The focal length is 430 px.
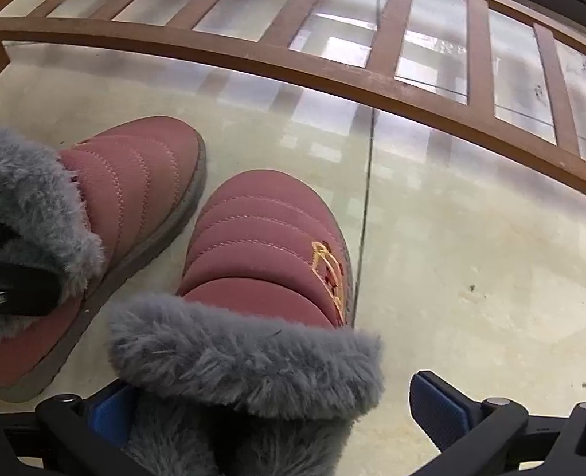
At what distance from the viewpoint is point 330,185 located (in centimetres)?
27.0

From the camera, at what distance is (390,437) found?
0.659 ft

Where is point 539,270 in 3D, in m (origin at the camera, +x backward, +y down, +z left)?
(-0.257, 0.019, -0.170)

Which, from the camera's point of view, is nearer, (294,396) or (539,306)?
(294,396)

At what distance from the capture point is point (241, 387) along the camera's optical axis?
0.10 metres

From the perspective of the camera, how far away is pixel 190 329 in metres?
0.10

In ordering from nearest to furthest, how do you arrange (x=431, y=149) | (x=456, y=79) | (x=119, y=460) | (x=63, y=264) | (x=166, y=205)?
(x=119, y=460) → (x=63, y=264) → (x=166, y=205) → (x=431, y=149) → (x=456, y=79)

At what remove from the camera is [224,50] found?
9.82 inches

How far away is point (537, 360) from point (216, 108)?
10.87 inches

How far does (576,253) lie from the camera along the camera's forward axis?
268 millimetres

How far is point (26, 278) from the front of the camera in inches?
5.19

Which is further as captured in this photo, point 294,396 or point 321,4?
point 321,4

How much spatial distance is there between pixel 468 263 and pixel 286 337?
0.19 m

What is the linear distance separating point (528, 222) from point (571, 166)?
5.6cm

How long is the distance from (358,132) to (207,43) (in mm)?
121

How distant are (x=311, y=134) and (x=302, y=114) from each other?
21 mm

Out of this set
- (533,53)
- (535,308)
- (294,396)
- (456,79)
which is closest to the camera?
(294,396)

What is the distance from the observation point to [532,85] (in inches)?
14.06

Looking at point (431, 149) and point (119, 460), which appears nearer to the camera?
point (119, 460)

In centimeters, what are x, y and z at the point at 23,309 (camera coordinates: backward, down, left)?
(-13.1, 2.4, 9.8)

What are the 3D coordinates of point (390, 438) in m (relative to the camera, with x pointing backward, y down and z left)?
(-0.201, 0.104, -0.052)

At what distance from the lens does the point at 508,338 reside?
23.3cm

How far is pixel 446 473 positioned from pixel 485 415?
29mm
